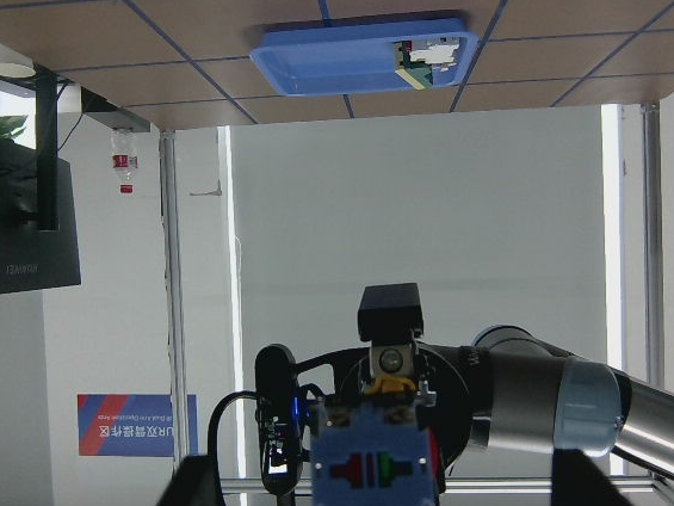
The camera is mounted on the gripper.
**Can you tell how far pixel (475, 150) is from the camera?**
Approximately 2.354 m.

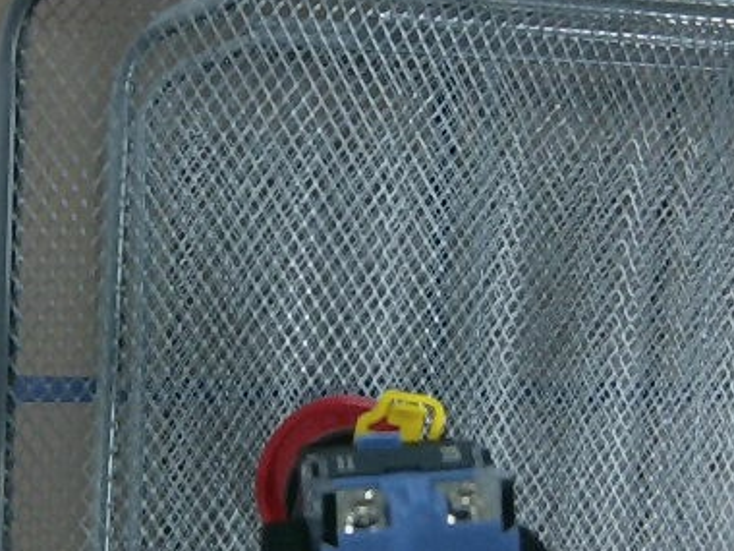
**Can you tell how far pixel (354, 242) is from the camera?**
Approximately 0.314 m.

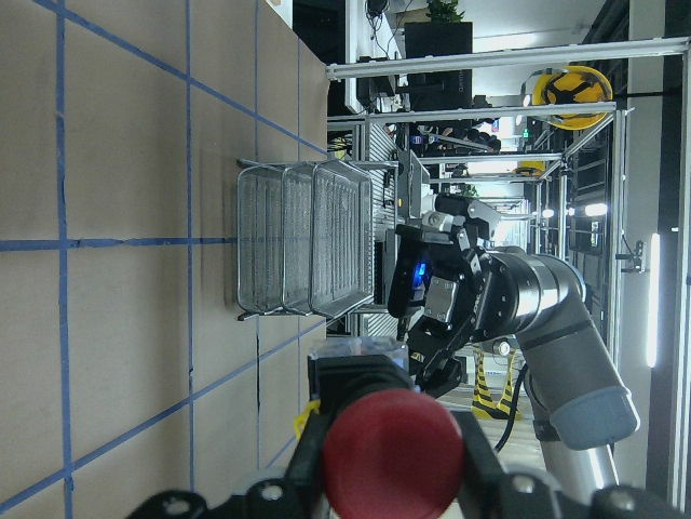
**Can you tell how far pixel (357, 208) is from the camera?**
Approximately 1.013 m.

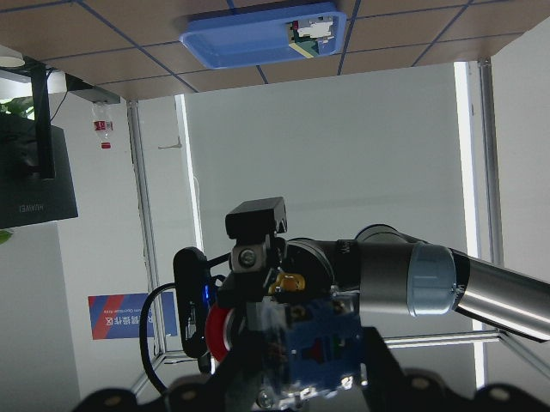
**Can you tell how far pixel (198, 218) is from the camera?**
Approximately 2.474 m.

